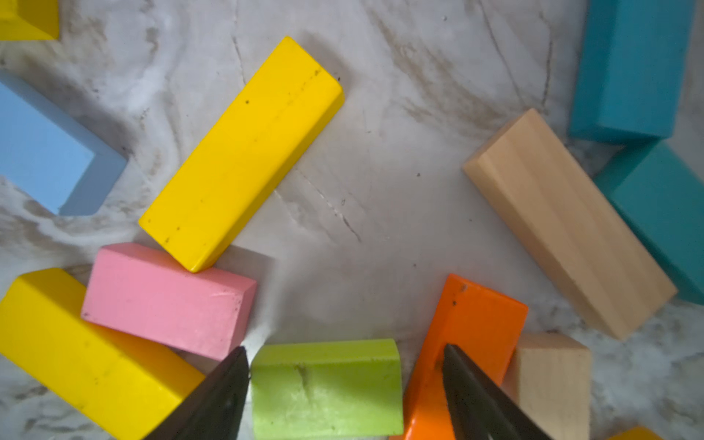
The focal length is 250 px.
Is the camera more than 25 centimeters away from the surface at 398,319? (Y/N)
N
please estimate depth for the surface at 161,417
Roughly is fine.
Roughly 10 centimeters
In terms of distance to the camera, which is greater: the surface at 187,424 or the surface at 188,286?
The surface at 188,286
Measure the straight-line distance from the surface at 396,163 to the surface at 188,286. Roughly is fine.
Roughly 10 centimeters
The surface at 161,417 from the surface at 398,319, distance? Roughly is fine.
Roughly 10 centimeters
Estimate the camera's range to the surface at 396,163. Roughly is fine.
Roughly 11 centimeters
